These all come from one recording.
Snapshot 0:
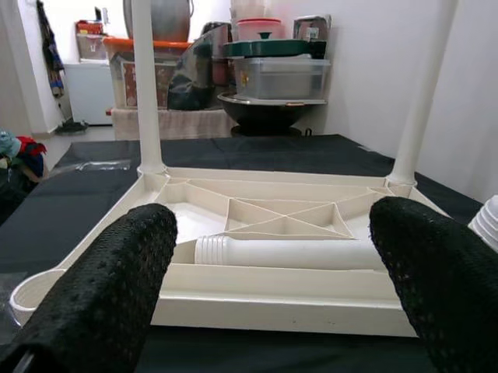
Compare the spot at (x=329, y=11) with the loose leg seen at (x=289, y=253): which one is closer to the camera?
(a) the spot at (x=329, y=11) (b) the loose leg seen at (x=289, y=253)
(b)
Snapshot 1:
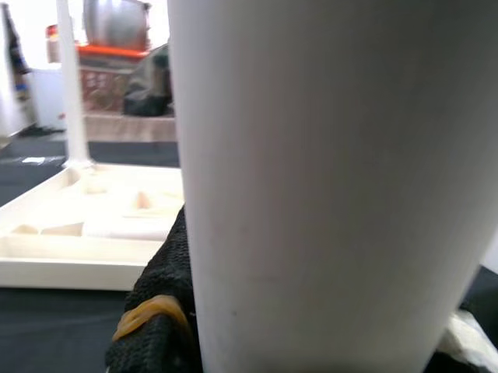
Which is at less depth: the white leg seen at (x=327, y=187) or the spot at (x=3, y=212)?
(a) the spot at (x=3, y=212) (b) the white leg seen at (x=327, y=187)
(b)
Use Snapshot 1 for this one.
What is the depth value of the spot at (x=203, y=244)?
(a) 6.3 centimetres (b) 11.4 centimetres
(a)
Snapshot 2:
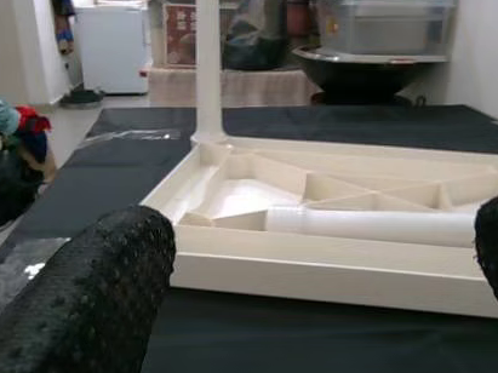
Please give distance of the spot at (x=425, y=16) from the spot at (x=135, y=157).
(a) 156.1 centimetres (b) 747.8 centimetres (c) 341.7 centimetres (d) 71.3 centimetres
(d)
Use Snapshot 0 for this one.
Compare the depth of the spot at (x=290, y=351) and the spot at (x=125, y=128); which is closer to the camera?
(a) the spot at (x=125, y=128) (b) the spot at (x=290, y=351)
(b)
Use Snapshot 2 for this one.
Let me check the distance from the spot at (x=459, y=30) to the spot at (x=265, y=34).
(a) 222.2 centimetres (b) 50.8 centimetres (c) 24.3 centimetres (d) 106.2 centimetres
(b)
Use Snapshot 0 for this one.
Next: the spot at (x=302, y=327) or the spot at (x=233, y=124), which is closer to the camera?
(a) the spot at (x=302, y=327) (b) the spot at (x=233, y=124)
(a)
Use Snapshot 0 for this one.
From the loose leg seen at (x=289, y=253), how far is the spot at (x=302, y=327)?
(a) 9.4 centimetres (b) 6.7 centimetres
(b)
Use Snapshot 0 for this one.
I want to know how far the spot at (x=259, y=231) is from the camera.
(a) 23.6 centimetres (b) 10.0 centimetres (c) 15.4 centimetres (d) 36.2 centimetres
(d)
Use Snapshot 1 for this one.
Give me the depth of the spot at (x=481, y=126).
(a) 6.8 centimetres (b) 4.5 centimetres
(b)
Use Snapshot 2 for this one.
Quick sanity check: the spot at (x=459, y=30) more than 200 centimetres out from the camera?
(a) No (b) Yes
(a)
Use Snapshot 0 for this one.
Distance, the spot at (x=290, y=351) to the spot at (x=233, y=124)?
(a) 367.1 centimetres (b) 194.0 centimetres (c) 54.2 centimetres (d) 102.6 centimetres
(d)
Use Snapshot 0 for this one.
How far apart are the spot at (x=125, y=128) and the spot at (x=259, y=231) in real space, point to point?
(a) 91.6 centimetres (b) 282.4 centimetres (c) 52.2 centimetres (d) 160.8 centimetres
(a)
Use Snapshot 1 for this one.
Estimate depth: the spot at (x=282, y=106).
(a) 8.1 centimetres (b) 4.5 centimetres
(b)
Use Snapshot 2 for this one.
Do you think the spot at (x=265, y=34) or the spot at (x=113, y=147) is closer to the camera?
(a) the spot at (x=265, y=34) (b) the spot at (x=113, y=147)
(b)
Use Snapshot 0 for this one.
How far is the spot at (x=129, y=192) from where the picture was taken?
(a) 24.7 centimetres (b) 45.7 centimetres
(b)
